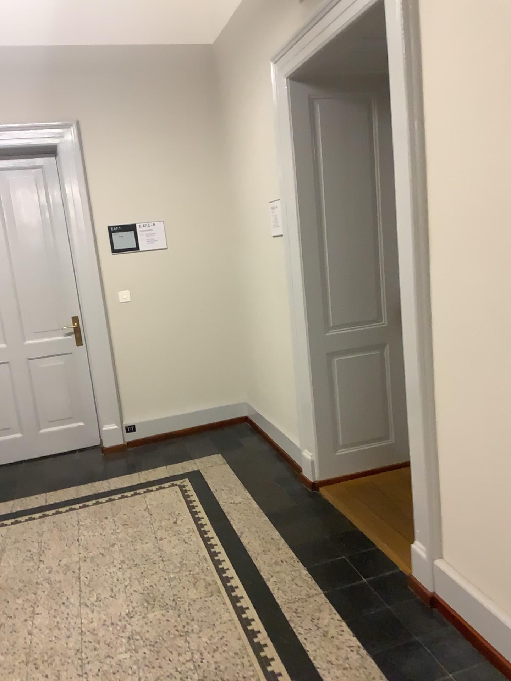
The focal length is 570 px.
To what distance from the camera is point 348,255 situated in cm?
327

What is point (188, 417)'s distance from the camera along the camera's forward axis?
4645 millimetres

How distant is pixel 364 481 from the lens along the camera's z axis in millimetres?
3365

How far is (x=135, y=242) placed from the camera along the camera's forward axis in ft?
14.2

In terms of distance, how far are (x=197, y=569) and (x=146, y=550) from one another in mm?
349

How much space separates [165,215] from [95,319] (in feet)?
3.17

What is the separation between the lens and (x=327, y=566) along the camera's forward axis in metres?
2.59

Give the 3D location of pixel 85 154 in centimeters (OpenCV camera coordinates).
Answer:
(-124, -131, 416)

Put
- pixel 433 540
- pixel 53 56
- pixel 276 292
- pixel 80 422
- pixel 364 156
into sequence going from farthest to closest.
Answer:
pixel 80 422 → pixel 53 56 → pixel 276 292 → pixel 364 156 → pixel 433 540

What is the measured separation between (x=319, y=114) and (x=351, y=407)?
1.69 metres

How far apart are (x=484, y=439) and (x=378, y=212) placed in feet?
5.79

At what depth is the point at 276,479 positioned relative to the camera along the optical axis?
3615mm

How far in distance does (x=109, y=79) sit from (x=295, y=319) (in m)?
2.37

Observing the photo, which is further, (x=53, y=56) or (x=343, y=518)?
(x=53, y=56)

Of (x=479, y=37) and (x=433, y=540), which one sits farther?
(x=433, y=540)

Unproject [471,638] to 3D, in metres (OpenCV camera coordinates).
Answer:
(0.77, 1.09, 2.02)

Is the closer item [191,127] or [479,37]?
[479,37]

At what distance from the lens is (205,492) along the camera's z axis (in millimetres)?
3512

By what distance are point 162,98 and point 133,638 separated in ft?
11.9

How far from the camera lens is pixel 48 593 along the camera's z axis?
2613mm

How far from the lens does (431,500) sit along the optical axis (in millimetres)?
2203

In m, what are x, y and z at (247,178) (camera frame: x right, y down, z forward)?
(-0.05, -1.08, 3.94)

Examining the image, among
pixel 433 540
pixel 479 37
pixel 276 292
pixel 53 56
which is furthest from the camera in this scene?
pixel 53 56
